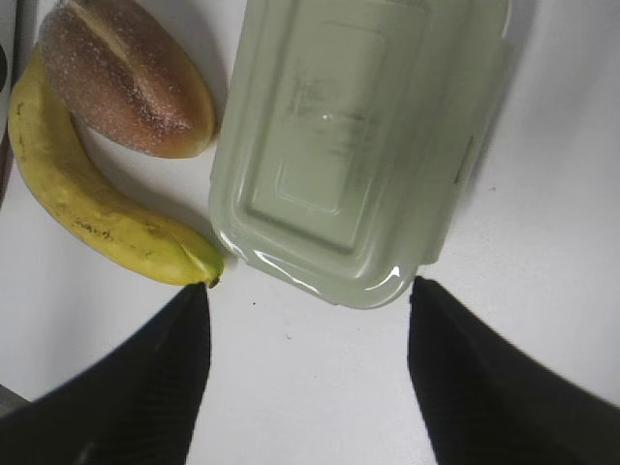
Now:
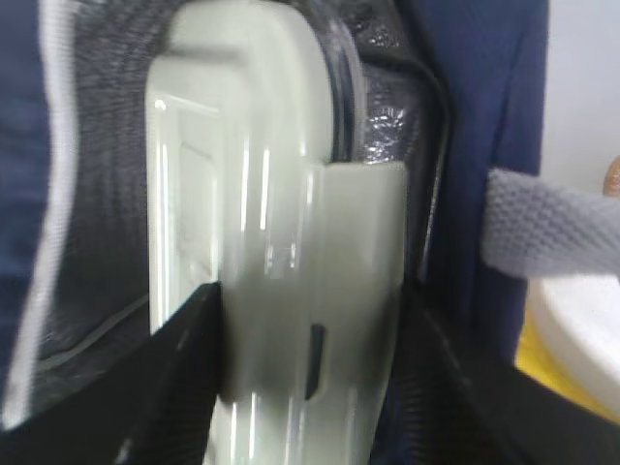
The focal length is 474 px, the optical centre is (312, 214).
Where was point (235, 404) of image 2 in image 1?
out of view
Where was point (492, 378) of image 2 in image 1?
on the gripper
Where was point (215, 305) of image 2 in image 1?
on the gripper
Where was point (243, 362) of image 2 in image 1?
out of view
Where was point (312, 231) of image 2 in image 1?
out of view
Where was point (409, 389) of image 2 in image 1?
on the gripper
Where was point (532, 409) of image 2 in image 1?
on the gripper
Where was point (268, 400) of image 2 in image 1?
out of view
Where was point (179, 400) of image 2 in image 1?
on the gripper
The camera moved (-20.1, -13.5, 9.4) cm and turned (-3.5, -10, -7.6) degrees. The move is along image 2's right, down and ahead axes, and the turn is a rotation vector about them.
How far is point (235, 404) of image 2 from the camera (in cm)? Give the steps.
In image 1: out of view, so can't triangulate
Estimated depth ≈ 10.8 cm
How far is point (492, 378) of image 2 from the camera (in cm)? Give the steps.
In image 1: it moves with the camera, so can't triangulate
Estimated depth ≈ 7.7 cm
